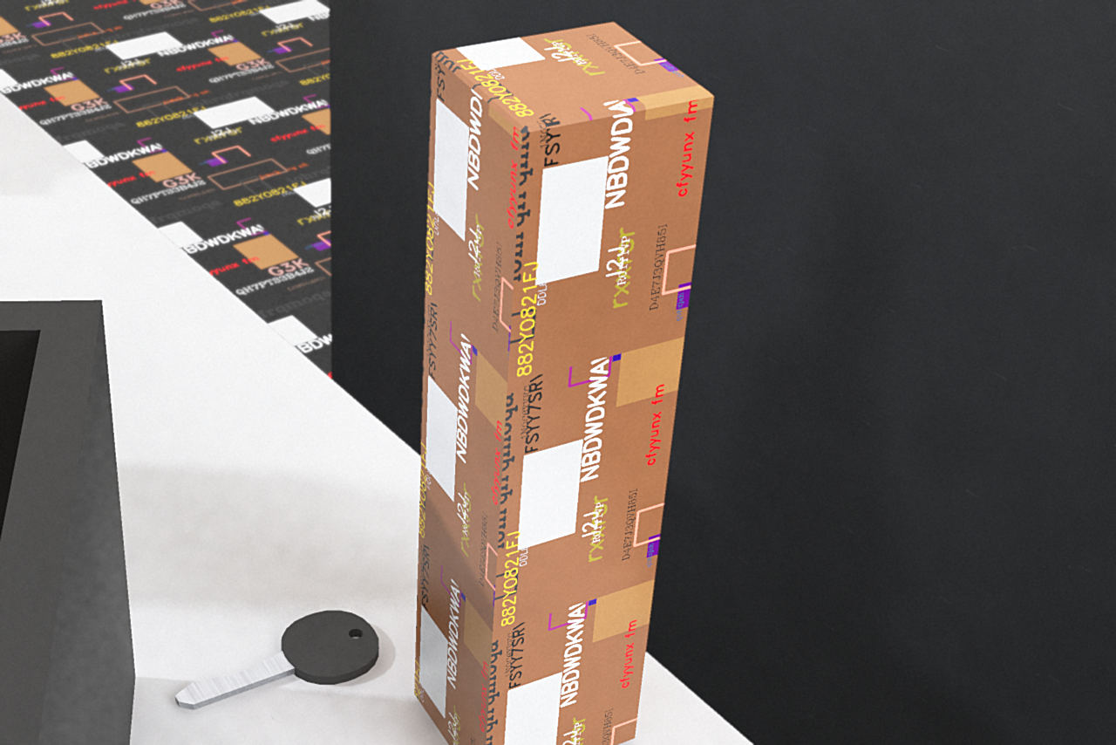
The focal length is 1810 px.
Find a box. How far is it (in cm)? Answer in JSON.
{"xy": [550, 378], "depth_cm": 39.7}
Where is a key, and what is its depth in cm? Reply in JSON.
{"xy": [301, 655], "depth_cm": 49.7}
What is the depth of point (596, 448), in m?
0.417
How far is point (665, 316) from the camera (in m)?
0.405
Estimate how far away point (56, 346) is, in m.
0.407
